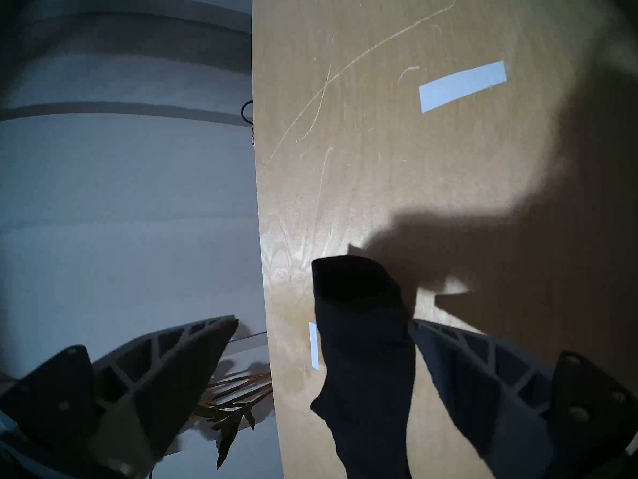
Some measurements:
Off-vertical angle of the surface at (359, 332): 27°
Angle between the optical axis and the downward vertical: 54°
